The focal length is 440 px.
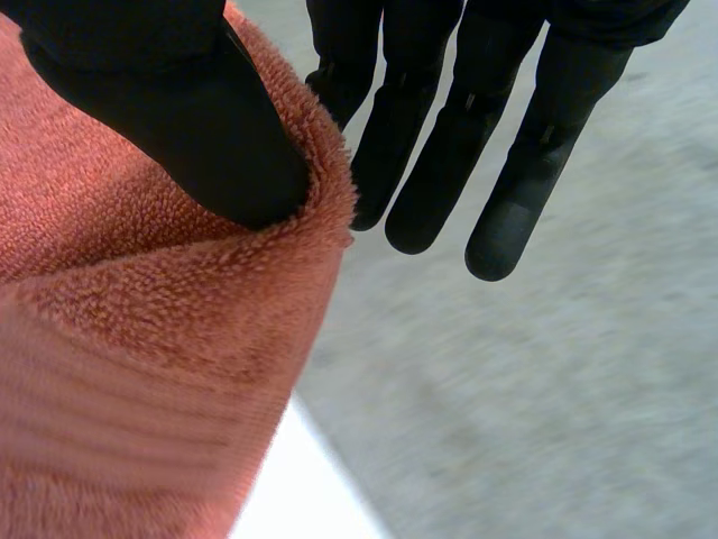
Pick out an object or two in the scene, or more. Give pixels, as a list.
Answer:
- towel (136, 372)

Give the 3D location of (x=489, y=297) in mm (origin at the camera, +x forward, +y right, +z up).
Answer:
(534, 163, -38)

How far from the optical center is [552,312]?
513 millimetres

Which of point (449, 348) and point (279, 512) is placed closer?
point (279, 512)

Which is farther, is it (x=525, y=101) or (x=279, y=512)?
(x=525, y=101)

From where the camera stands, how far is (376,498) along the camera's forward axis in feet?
1.861

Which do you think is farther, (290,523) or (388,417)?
(388,417)

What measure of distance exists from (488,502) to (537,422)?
0.115m

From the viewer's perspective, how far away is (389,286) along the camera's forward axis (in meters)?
0.572

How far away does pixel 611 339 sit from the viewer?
19.42 inches

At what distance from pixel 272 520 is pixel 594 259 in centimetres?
44.0

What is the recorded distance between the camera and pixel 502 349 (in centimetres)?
52.8

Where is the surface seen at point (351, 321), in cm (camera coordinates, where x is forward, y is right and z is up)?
(58.5, -0.4, -7.4)

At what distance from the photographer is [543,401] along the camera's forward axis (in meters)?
0.512

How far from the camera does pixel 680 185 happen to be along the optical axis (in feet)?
1.569

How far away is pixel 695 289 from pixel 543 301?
0.502 ft

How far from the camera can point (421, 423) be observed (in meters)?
0.554

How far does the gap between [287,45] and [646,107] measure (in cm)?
46.5
